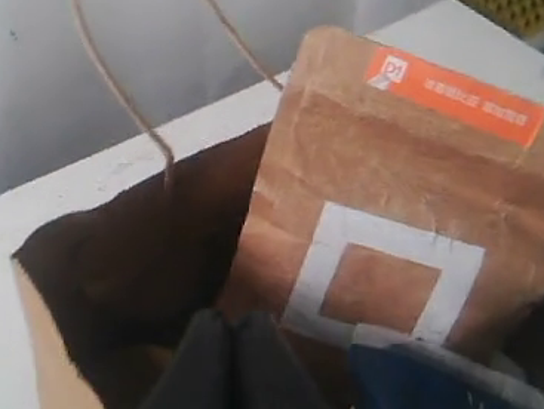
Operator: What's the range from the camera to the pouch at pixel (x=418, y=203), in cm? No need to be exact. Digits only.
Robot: 29
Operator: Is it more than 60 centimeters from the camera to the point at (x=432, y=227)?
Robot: No
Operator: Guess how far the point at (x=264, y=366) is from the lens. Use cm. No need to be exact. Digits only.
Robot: 10
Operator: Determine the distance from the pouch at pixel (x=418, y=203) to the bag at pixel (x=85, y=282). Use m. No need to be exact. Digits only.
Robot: 0.14
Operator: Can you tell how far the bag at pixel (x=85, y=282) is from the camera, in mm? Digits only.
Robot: 295
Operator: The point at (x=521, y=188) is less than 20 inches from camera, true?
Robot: Yes
